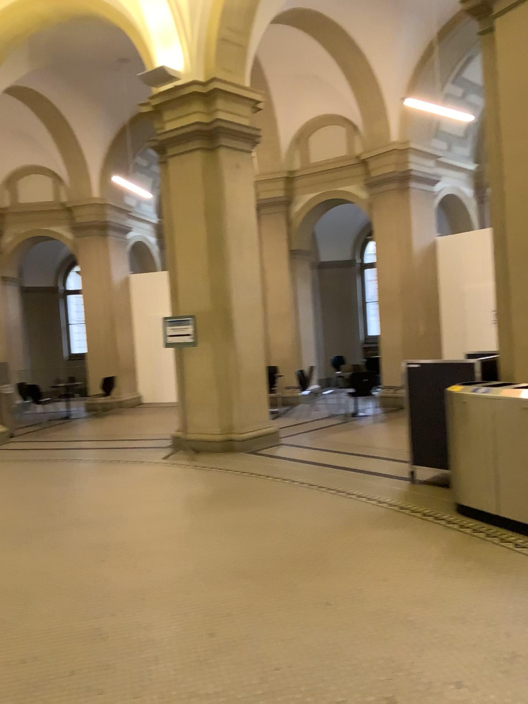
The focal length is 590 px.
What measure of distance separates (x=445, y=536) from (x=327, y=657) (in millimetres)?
1713

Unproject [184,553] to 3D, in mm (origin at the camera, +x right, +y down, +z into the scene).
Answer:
(-571, 1433, 4145)

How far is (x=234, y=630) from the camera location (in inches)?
120

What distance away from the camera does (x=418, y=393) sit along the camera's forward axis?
498 centimetres

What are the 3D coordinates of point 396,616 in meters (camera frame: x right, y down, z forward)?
(0.69, 1.39, 3.08)

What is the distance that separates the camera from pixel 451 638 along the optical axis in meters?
2.84

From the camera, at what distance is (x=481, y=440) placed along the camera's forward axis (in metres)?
4.26

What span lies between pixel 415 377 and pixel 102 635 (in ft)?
10.2

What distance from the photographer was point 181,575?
3770mm

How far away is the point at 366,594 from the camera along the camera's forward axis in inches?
131

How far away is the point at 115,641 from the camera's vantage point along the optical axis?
302cm

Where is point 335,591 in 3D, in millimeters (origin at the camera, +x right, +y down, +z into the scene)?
(408, 1398, 3400)

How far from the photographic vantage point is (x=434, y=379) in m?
4.86

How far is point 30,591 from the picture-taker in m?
3.69
